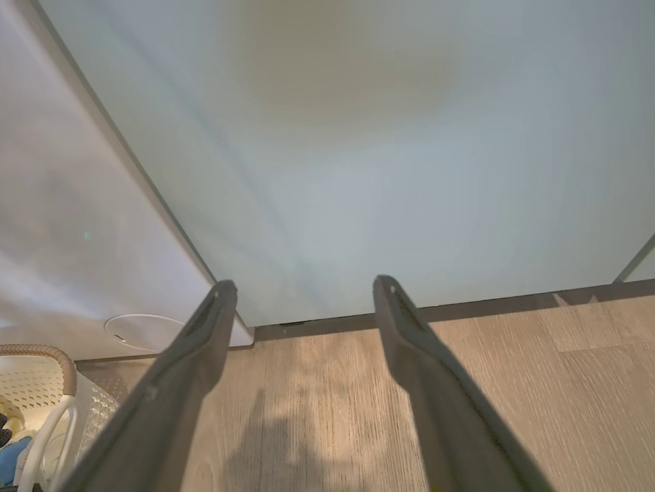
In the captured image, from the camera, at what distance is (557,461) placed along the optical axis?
13.67 inches

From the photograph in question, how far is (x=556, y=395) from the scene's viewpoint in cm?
38.8

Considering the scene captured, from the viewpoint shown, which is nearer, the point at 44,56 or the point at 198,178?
the point at 44,56

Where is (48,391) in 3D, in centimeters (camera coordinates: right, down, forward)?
(-37.2, 19.6, 40.9)

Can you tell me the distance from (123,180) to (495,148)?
0.250 metres

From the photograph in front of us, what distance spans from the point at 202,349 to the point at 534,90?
0.219 meters

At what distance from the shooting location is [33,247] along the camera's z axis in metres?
0.261

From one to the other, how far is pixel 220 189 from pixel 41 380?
38.5cm

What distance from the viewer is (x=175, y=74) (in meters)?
0.168

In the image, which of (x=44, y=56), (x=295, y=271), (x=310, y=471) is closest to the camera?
(x=44, y=56)

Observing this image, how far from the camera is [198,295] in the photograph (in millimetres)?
334

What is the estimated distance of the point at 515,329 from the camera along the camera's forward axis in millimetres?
443

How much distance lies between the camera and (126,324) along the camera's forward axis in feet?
1.230

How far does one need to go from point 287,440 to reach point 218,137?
13.97 inches

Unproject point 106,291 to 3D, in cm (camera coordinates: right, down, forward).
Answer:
(-22.2, 4.6, 31.8)

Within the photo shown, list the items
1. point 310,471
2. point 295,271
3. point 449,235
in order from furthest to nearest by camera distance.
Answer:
point 310,471 > point 295,271 > point 449,235

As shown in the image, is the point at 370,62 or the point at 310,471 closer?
the point at 370,62

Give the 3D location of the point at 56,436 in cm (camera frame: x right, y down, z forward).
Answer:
(-26.1, 18.5, 29.5)

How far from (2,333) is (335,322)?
42.9cm

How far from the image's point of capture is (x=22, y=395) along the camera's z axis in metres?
0.410

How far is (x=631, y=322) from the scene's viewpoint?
1.408 feet

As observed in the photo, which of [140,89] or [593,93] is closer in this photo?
[140,89]

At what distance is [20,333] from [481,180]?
529mm
